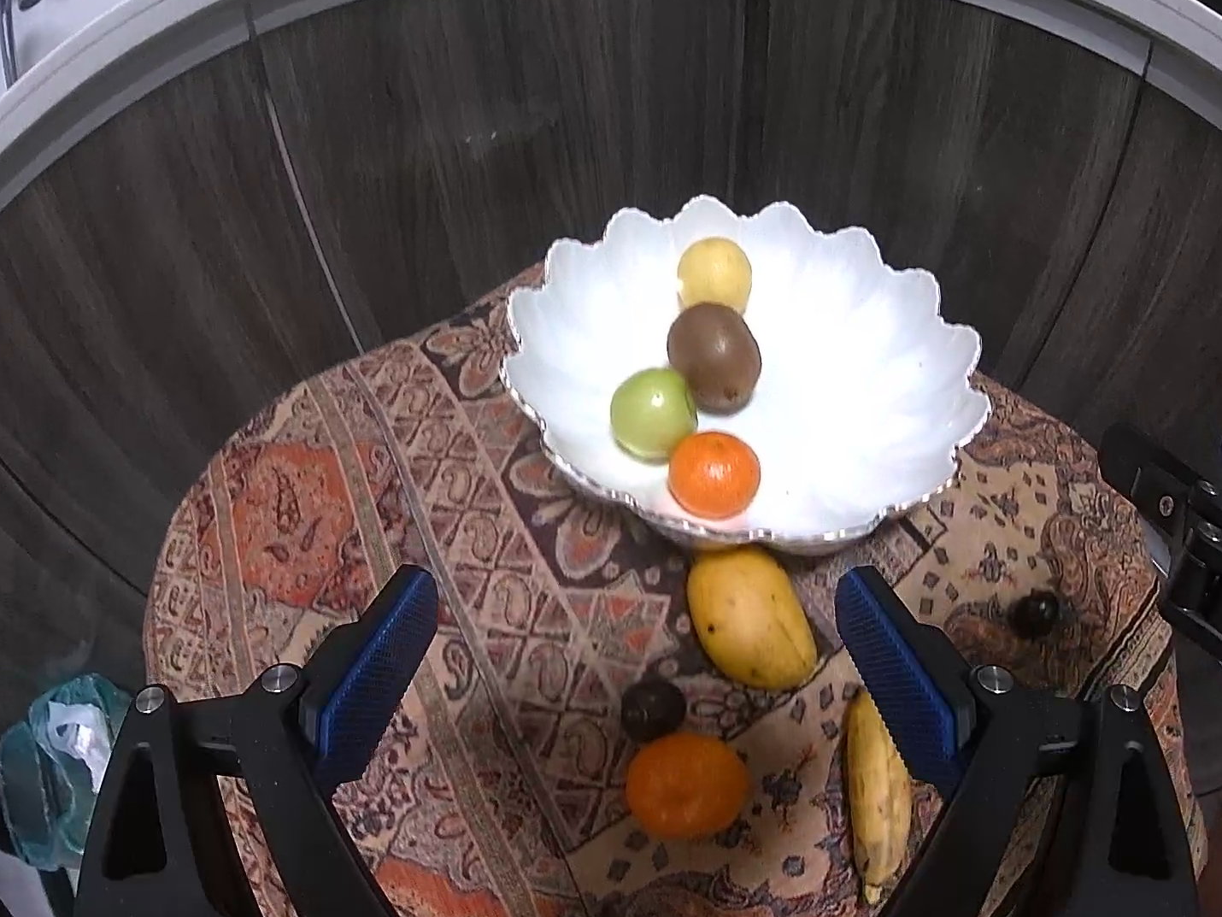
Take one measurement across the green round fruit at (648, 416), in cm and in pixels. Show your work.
Real size ≈ 4.8 cm
Edge pixels: (620, 445), (685, 380)
Apparent size = √((685 − 620)² + (445 − 380)²) = 92 px
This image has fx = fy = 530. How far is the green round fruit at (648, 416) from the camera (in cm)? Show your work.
Depth = focal length × real size ÷ apparent size = 530 × 4.8 ÷ 92 = 27.7 cm
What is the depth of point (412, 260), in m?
0.406
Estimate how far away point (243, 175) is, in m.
0.268
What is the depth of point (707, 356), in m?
0.290
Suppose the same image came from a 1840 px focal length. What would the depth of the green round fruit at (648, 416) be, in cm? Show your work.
Depth = focal length × real size ÷ apparent size = 1840 × 4.8 ÷ 92 = 96.0 cm
